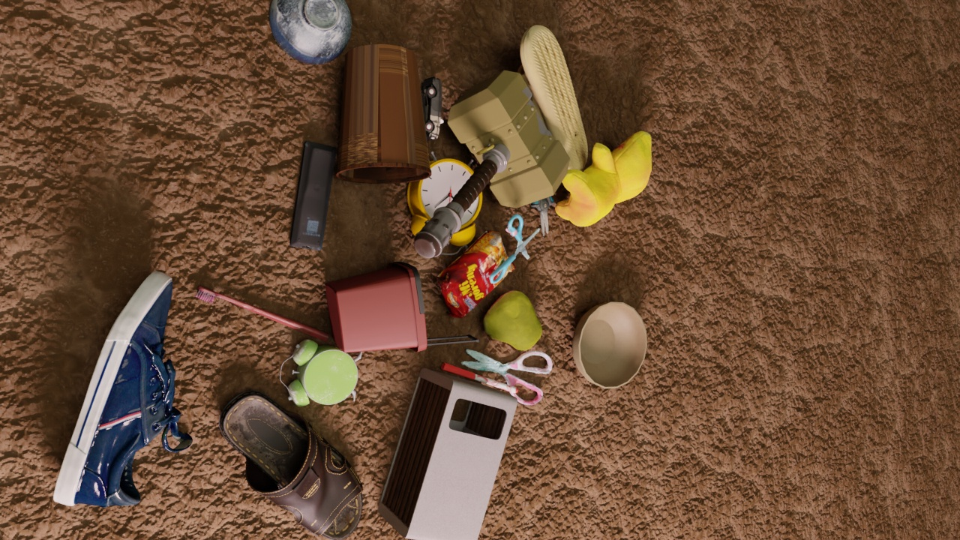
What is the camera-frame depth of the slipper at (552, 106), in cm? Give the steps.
Edge pixels: (532, 26), (576, 169)
Real span across the view ≈ 24.4 cm
Span in pixels = √((576 - 532)² + (169 - 26)²) = 150 px
Focal length ≈ 690 px
Distance from the camera = focal length × real span / span in pixels = 690 × 24.4 / 150 = 112.2 cm
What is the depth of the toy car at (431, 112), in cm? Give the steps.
Edge pixels: (431, 77), (435, 139)
Real span across the view ≈ 9.5 cm
Span in pixels = √((435 - 431)² + (139 - 77)²) = 62 px
Distance from the camera = focal length × real span / span in pixels = 690 × 9.5 / 62 = 105.7 cm
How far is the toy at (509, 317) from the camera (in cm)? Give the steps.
Edge pixels: (494, 302), (535, 344)
Real span across the view ≈ 9.5 cm
Span in pixels = √((535 - 494)² + (344 - 302)²) = 59 px
Distance from the camera = focal length × real span / span in pixels = 690 × 9.5 / 59 = 111.1 cm
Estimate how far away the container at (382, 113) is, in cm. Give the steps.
Edge pixels: (383, 44), (383, 183)
Real span across the view ≈ 19.5 cm
Span in pixels = 183 - 44 = 139 px
Distance from the camera = focal length × real span / span in pixels = 690 × 19.5 / 139 = 96.8 cm
